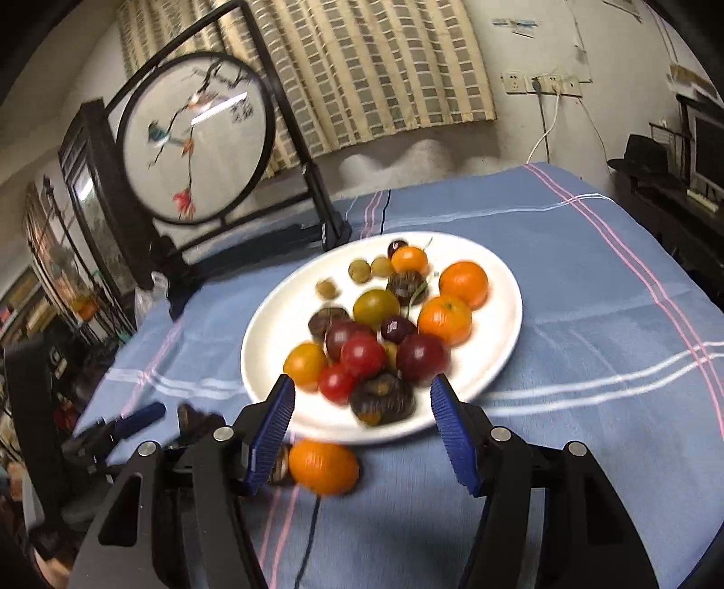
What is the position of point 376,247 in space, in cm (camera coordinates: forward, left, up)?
(33.3, -1.6, 7.3)

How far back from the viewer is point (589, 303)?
192 millimetres

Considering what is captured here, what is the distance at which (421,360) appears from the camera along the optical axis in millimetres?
174

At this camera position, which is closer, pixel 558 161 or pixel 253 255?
pixel 253 255

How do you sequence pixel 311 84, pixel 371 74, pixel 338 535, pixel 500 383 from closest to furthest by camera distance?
1. pixel 338 535
2. pixel 500 383
3. pixel 371 74
4. pixel 311 84

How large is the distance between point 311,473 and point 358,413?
1.84 inches

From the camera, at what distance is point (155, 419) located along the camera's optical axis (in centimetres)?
17.8

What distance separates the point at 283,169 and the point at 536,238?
0.846m

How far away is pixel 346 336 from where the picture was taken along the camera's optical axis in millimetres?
205

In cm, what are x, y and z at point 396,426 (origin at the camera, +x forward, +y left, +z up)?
(14.5, -1.8, -6.6)

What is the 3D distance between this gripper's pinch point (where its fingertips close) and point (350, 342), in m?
0.057

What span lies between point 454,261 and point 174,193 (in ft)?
1.426

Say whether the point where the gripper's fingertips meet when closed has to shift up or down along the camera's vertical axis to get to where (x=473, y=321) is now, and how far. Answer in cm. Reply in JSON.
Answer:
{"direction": "up", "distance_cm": 2.5}

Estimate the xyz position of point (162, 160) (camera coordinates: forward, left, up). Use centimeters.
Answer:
(31.2, 32.4, 23.7)

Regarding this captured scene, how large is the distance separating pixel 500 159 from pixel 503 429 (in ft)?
3.491

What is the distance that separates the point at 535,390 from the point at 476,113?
86.1cm

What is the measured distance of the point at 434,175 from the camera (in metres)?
0.933

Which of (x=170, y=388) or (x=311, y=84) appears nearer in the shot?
(x=170, y=388)

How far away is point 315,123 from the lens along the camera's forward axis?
767mm

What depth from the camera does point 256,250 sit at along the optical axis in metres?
0.424

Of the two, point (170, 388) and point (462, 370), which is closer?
point (462, 370)

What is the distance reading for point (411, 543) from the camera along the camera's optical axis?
4.50 inches

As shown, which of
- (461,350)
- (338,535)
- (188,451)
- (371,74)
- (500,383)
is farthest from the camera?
(371,74)

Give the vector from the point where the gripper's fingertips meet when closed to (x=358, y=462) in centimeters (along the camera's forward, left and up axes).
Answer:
(3.8, 0.5, -6.7)

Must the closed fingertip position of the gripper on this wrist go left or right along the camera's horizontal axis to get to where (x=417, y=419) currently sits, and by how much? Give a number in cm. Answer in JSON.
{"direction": "right", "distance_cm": 2.9}

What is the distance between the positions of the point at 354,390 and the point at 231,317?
267mm

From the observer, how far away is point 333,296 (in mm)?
313
